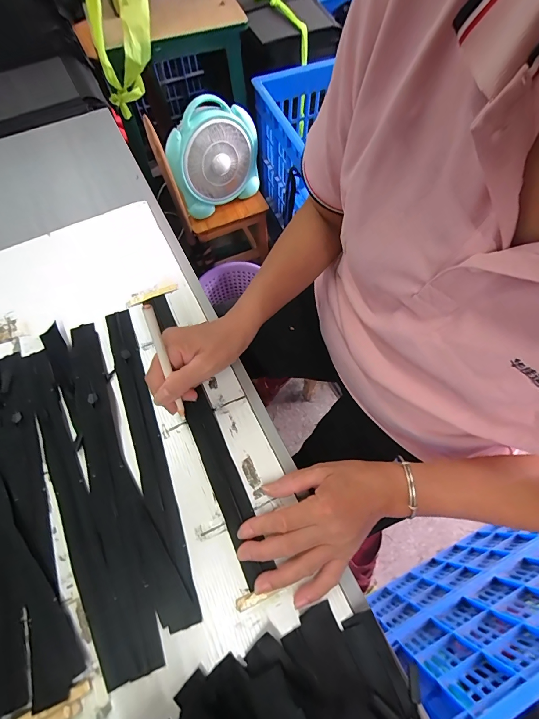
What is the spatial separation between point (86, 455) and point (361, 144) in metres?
0.388

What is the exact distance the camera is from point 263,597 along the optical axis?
311 mm

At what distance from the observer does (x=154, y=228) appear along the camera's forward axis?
0.564 meters

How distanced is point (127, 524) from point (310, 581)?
0.185m

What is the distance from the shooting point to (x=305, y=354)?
57.6cm

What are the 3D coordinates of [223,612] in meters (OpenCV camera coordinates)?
(-0.042, 0.232, 0.307)

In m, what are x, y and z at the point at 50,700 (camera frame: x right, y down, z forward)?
(-0.182, 0.284, 0.279)

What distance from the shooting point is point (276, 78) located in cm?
90.9

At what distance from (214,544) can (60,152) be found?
797 millimetres

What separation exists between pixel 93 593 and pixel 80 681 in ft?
0.205

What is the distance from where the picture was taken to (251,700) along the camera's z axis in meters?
0.272

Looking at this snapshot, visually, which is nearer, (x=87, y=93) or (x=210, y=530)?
(x=210, y=530)

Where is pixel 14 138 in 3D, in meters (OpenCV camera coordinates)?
(-0.463, -0.400, 0.609)

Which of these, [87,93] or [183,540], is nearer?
[183,540]

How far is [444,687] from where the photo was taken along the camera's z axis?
0.479 meters

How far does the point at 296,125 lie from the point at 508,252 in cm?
110.0

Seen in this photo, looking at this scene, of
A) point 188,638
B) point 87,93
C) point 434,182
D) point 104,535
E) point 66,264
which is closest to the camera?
point 434,182

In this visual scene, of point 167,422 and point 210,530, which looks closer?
point 210,530

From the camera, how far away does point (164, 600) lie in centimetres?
30.9

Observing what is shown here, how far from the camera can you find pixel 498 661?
47.3 centimetres

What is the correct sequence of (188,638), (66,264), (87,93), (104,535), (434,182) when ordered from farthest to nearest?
(87,93)
(66,264)
(104,535)
(188,638)
(434,182)

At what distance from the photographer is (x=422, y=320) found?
0.278 metres

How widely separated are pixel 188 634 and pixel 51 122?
32.20 inches
